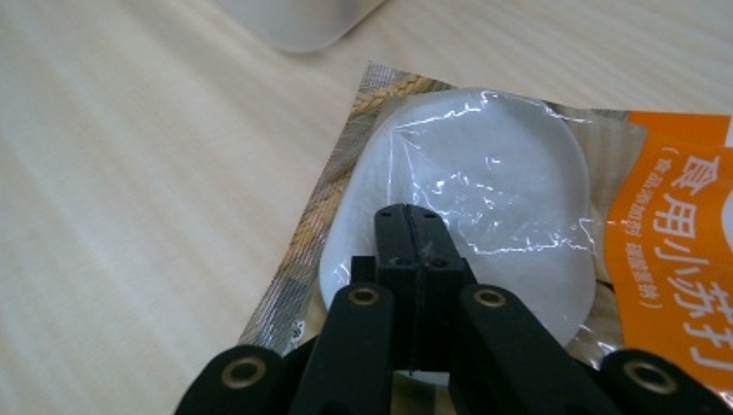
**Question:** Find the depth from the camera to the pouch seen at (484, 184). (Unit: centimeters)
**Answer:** Looks like 12.7cm.

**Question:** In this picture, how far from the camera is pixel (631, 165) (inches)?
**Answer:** 5.3in.

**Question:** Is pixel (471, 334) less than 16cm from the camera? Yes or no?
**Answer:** yes

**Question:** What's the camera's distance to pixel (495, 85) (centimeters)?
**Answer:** Approximately 16.5cm.

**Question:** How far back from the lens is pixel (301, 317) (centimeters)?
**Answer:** Approximately 11.0cm.

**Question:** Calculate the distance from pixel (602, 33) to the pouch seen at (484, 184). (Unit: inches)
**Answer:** I'd say 4.5in.

